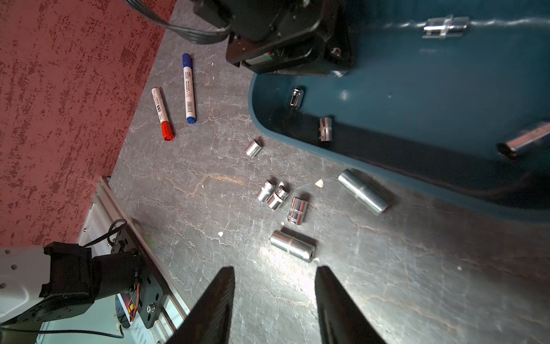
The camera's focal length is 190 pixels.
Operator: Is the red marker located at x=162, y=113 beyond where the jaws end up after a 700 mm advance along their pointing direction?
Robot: No
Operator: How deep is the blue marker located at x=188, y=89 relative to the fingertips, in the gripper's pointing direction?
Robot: Around 0.323 m forward.
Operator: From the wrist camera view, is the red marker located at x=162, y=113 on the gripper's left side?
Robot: Yes
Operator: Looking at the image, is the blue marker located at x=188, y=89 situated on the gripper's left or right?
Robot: From what I can see, left.
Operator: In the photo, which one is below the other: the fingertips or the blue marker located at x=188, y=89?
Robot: The fingertips appear below the blue marker located at x=188, y=89 in the photo.
